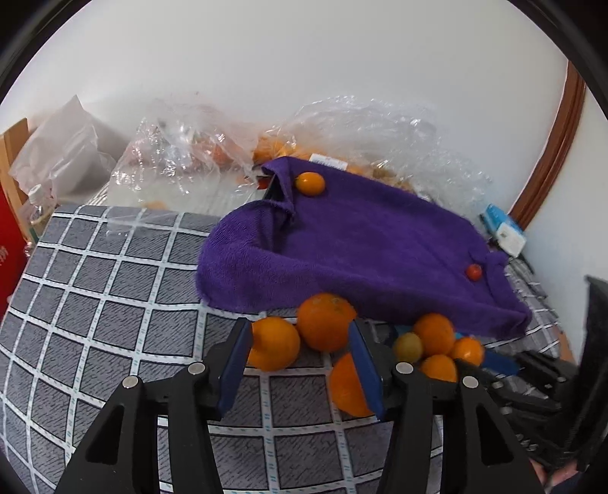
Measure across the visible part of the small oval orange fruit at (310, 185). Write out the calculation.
Physical size ≈ 3.1 cm
Opposite edges: (310, 171), (310, 196)
Size in the image = 196 - 171 = 25 px
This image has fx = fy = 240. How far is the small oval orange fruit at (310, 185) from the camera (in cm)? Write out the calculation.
Distance from the camera = focal length * physical size / size in the image = 240 * 3.1 / 25 = 29.8 cm
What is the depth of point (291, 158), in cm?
29.4
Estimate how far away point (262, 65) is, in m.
0.286
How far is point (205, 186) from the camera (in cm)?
22.8
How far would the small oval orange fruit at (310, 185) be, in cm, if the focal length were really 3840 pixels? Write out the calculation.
Distance from the camera = focal length * physical size / size in the image = 3840 * 3.1 / 25 = 476.2 cm
